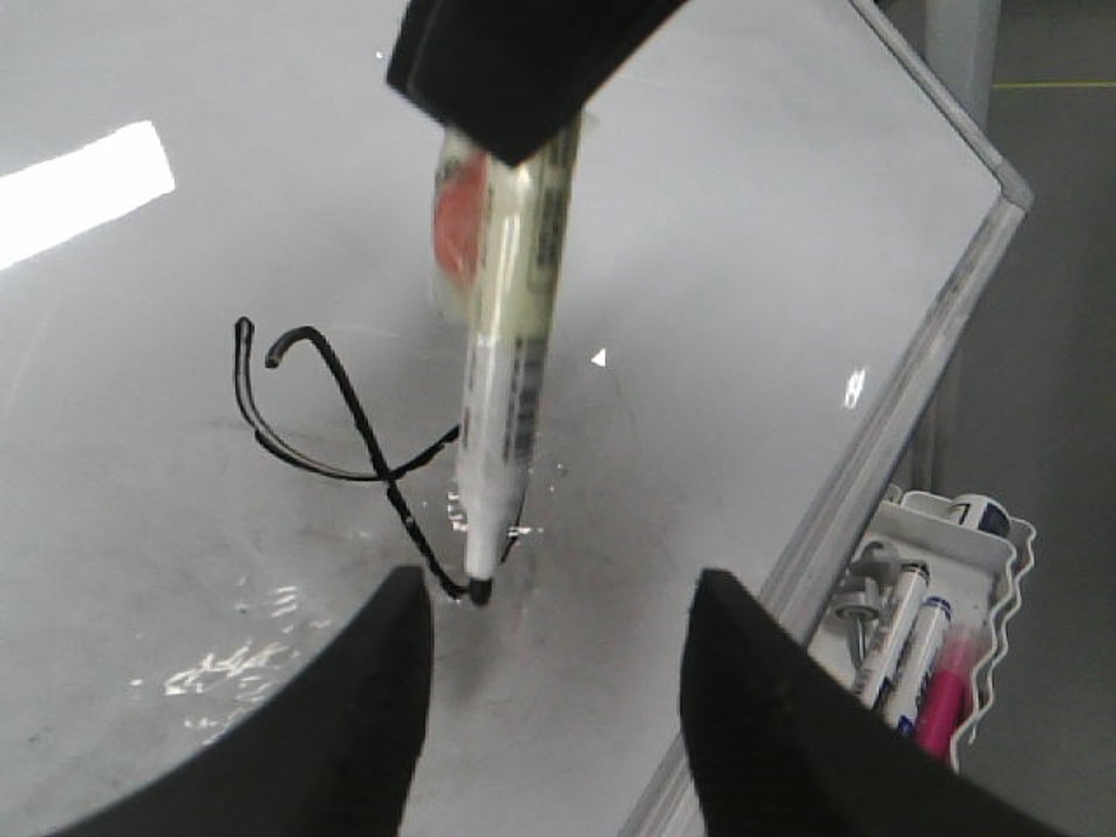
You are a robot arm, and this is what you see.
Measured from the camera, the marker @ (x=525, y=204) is fourteen centimetres away.
